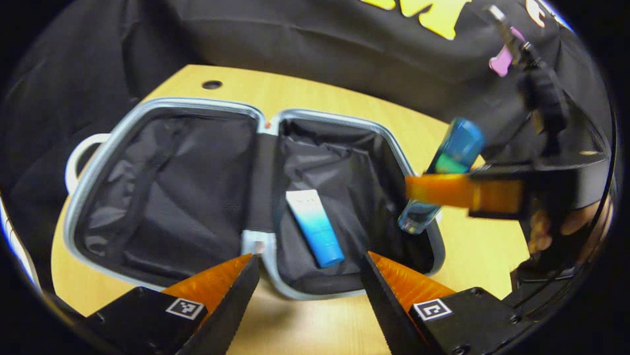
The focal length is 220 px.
Along the camera's viewing axis, the white-and-blue tube at 314,228 is 0.255 m out.
The camera sees the point at 421,239 at a depth of 0.262 m.
The point at 357,246 has a depth from the camera of 0.269 m.
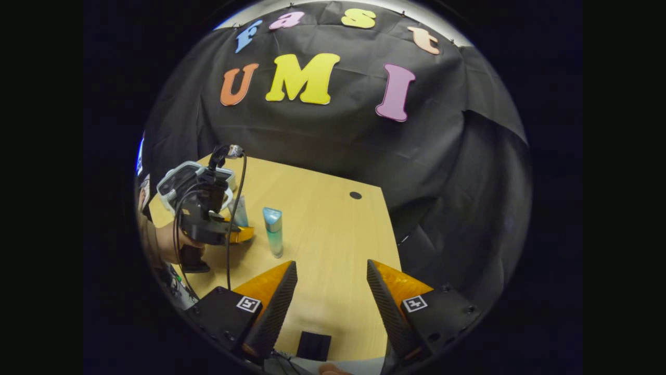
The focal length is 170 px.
Along the camera's viewing axis, the bottle at 273,229 is 0.278 m out.
The camera sees the point at 452,104 at a depth of 0.559 m.
The point at 388,93 has a depth from the camera of 0.576 m.
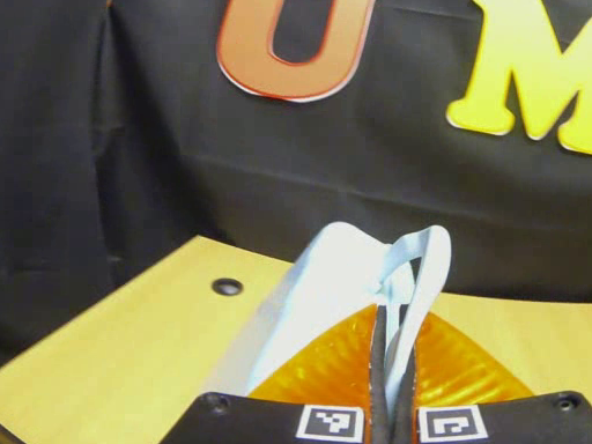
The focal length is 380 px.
Along the camera's viewing axis, the suitcase handle at 428,278 is 0.125 m out.
The camera sees the point at 282,411 at a depth of 0.079 m.
The point at 589,212 has a depth from the camera of 0.515 m.
